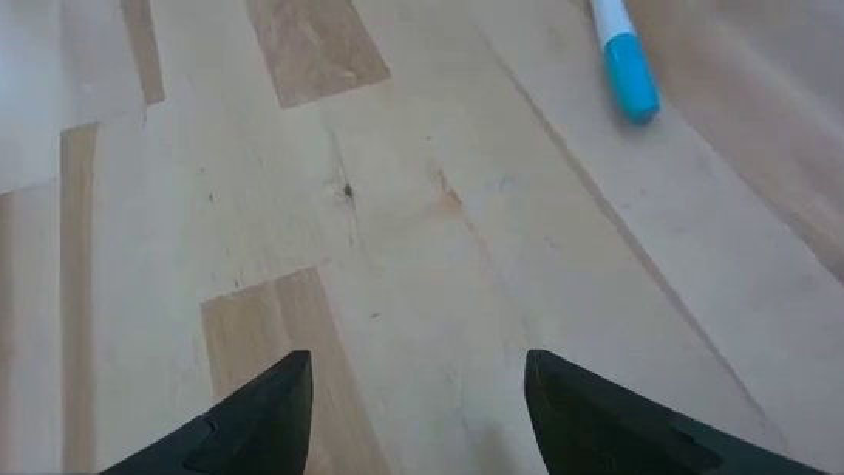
What's the tool-frame vertical offset between the gripper's line and the blue-capped marker seen at (633, 82)? Round it.
Answer: Target offset 2 inches up.
is the gripper right of the blue-capped marker seen at (633, 82)
Return a boolean.
Answer: false
What's the depth to the blue-capped marker seen at (633, 82)? Round it.
Answer: Depth: 7 inches.
